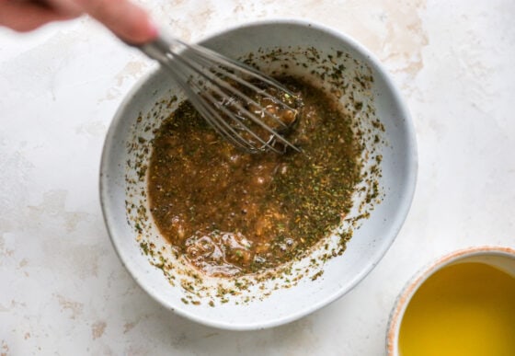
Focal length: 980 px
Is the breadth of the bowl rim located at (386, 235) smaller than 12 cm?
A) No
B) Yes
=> A
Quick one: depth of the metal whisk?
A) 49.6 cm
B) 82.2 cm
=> A
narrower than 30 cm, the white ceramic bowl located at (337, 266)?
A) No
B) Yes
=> B
